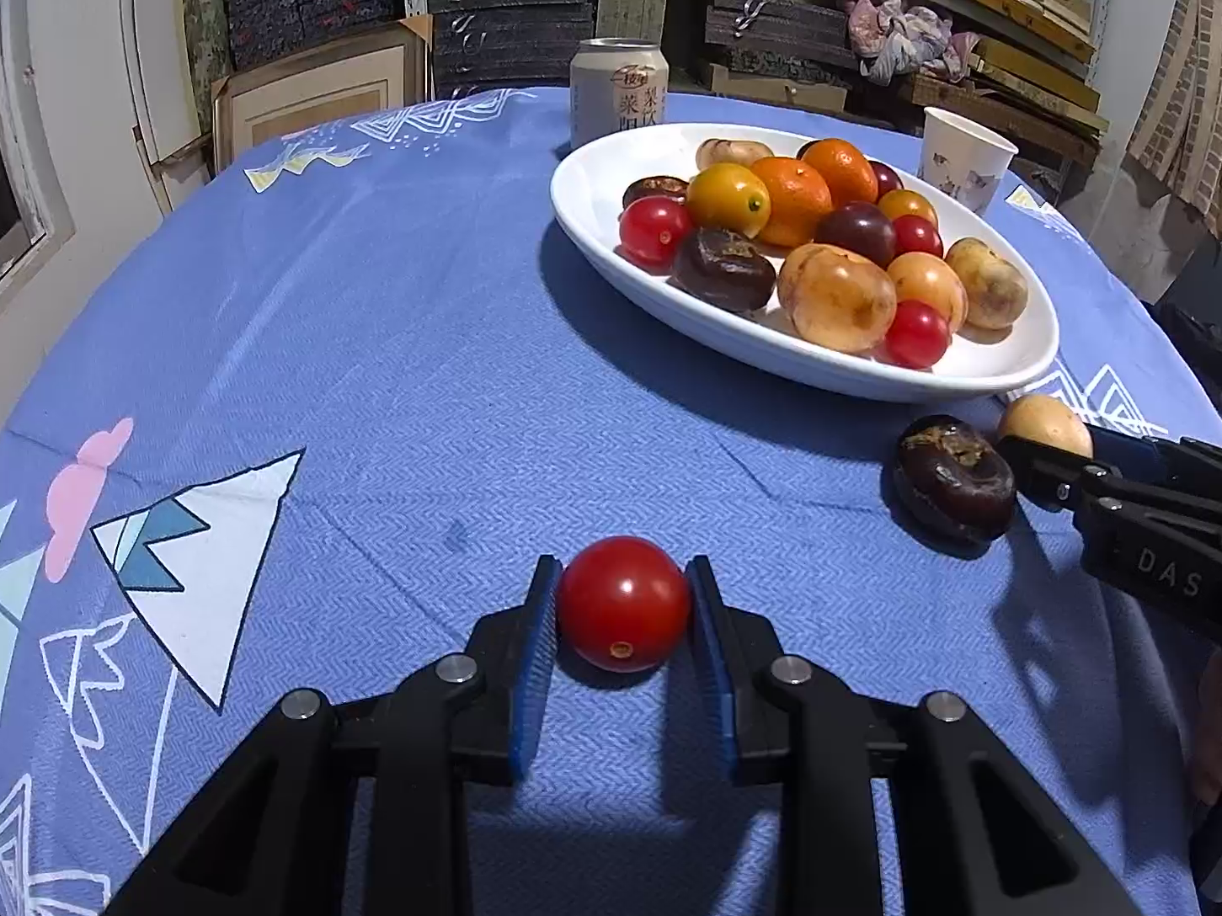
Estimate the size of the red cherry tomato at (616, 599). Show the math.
Physical size ≈ 2.9 cm
Opposite edges: (570, 561), (675, 648)
Size in the image = √((675 - 570)² + (648 - 561)²) = 136 px
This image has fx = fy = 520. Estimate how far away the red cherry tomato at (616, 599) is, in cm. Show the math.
Distance from the camera = focal length × physical size / size in the image = 520 × 2.9 / 136 = 11.1 cm
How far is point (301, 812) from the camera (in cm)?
4.4
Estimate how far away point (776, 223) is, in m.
0.216
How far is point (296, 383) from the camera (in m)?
0.174
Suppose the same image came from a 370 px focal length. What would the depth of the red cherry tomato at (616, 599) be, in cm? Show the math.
Distance from the camera = focal length × physical size / size in the image = 370 × 2.9 / 136 = 7.9 cm
